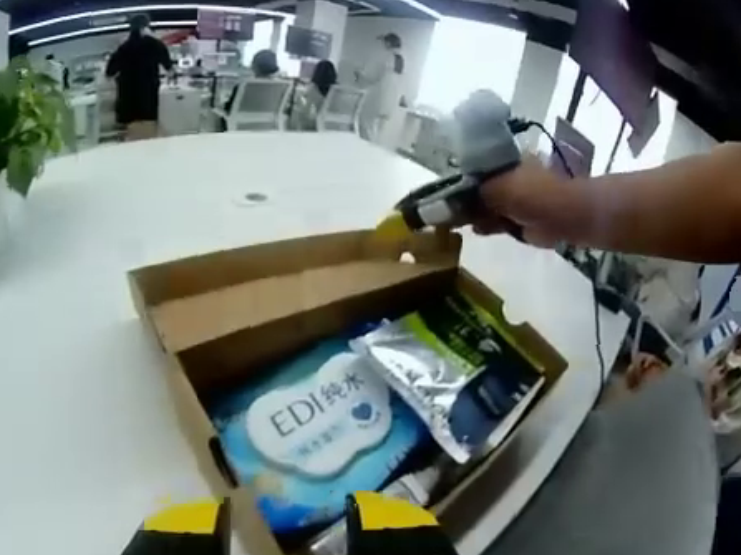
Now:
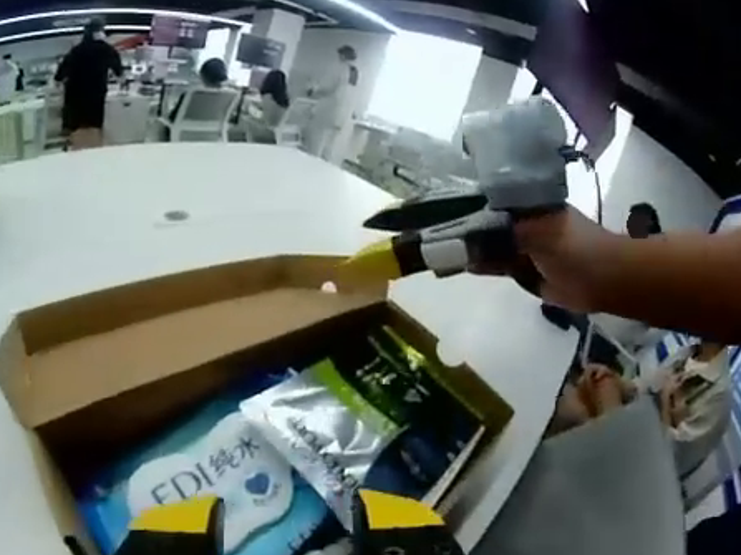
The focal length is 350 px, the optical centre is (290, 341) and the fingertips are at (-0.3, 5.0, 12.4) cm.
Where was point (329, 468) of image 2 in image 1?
[423, 396]
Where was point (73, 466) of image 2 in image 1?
[198, 396]
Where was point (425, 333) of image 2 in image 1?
[491, 295]
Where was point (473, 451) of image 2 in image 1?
[535, 396]
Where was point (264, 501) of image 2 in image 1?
[368, 426]
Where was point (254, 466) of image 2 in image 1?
[359, 396]
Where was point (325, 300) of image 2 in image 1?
[406, 266]
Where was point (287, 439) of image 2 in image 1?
[389, 371]
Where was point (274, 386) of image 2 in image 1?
[372, 331]
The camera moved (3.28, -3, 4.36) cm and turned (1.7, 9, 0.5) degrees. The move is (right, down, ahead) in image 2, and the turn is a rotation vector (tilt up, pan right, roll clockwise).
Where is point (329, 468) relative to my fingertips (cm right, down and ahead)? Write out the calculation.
In image 1: (423, 396)
Lens distortion: small
With the camera's turn undone = (423, 396) rotated by (-1.7, -9, -0.5) degrees = (364, 403)
Shift in y = 403 - 468 = -65 px
Pixels from centre = 403 - 341 = 62 px
Depth = (focal length · move down - pixels from centre · move ahead) / shift = (350 · (-3) - 62 · 4.36) / (-65) = (-1050 - 270.32) / (-65) = -1320.32 / (-65) = 20.3 cm
Right of the camera ≈ 2.4 cm
Down from the camera ≈ 7.8 cm
From the fingertips = (right, down, depth) - fingertips = (2.4, 7.8, 20.3) - (-0.3, 5.0, 12.4) = (2.7, 2.8, 7.9) cm
Would closing now pinch that exact spot? no
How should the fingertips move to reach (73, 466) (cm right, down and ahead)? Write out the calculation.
In image 1: (198, 396)
Lens distortion: too large to triangulate
Depth by eye ≈ 16.8 cm
Right of the camera ≈ -12.7 cm
Down from the camera ≈ 7.4 cm
From the fingertips = (right, down, depth) - fingertips = (-12.7, 7.4, 16.8) - (-0.3, 5.0, 12.4) = (-12.4, 2.4, 4.4) cm
Would closing now pinch that exact spot? no
